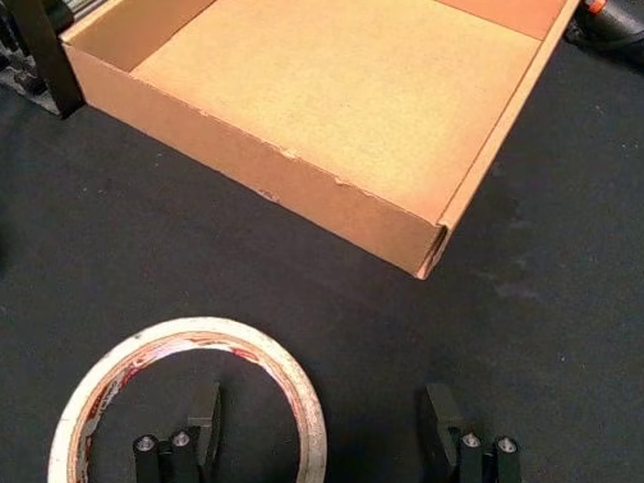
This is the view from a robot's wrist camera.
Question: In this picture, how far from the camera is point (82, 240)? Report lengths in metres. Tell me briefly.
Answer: The camera is 0.217 m from point (82, 240).

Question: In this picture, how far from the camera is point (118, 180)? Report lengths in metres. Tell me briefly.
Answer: The camera is 0.236 m from point (118, 180).

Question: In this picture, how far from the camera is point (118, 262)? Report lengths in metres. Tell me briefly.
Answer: The camera is 0.212 m from point (118, 262).

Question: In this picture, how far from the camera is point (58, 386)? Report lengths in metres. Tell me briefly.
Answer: The camera is 0.183 m from point (58, 386).

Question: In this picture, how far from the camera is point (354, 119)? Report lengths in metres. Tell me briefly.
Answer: The camera is 0.265 m from point (354, 119).

